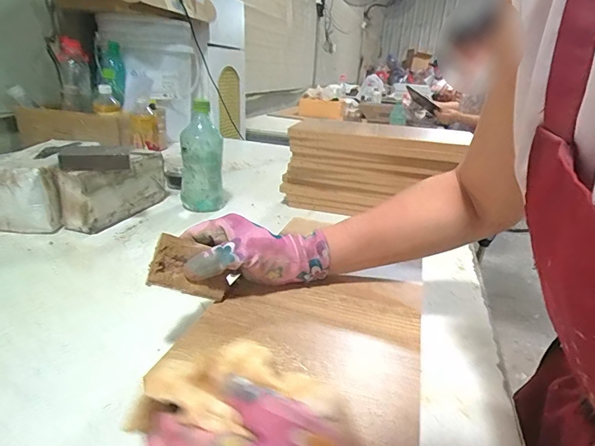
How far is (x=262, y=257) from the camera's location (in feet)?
1.187

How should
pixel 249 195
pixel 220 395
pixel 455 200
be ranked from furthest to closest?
1. pixel 249 195
2. pixel 455 200
3. pixel 220 395

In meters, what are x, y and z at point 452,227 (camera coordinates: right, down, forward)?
(0.156, 0.004, 0.396)

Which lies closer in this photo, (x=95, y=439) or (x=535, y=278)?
(x=95, y=439)

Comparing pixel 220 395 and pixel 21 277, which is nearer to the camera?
pixel 220 395

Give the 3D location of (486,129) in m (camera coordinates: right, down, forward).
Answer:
(0.159, -0.078, 0.330)

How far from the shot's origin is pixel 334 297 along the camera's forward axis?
1.305 feet

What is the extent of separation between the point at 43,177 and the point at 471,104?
6.898 feet

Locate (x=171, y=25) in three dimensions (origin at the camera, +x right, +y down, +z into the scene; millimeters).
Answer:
(-390, -612, 1219)

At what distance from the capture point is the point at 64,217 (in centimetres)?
62.8

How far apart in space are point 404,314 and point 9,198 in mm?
590

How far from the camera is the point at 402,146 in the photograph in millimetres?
741

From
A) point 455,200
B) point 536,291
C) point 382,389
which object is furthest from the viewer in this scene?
point 536,291

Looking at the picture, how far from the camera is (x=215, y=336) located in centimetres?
32.7

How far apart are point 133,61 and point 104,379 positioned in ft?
3.691

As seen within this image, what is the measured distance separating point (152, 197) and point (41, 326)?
1.312ft

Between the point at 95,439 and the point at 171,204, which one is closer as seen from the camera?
the point at 95,439

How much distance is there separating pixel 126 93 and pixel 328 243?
106.9 cm

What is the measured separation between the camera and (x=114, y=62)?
1282mm

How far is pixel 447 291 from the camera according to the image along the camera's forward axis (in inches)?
21.21

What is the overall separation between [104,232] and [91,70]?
34.15 inches

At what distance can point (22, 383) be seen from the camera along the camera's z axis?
1.121 ft

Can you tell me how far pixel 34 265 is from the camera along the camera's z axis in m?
0.525
